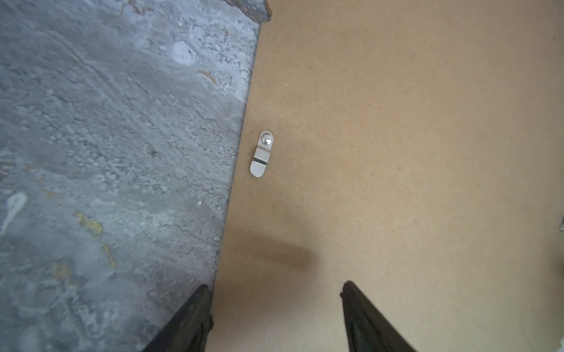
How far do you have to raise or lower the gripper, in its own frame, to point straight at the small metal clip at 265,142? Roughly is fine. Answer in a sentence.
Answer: For the arm to point straight at the small metal clip at 265,142, its up/down shift in gripper coordinates is 6 cm up.
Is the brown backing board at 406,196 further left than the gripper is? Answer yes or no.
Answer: no
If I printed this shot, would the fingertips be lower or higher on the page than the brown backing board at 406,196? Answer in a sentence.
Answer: The fingertips are lower in the shot.
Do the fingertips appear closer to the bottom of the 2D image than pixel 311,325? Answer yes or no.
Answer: No.
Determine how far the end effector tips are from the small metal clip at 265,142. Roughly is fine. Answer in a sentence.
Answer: The gap between the jaw tips and the small metal clip at 265,142 is about 7 cm.
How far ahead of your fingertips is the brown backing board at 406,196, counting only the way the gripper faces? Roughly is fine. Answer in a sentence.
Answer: Looking down the gripper's axis, the fingertips are behind the brown backing board at 406,196 by 4 cm.
